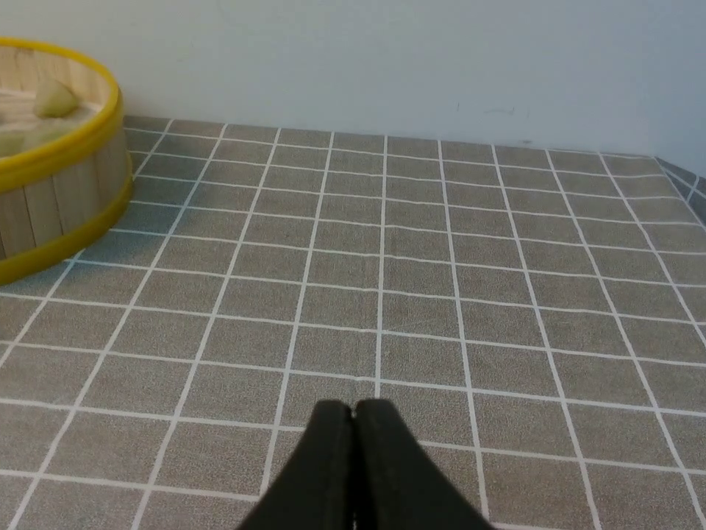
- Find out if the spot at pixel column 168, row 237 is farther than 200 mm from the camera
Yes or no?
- yes
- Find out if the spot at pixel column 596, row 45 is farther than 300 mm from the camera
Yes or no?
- yes
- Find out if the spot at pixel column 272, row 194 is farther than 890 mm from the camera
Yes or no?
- no
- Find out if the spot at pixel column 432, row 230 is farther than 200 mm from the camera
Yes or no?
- yes
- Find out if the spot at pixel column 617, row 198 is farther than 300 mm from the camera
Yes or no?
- yes
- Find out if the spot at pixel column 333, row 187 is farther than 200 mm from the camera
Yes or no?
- yes
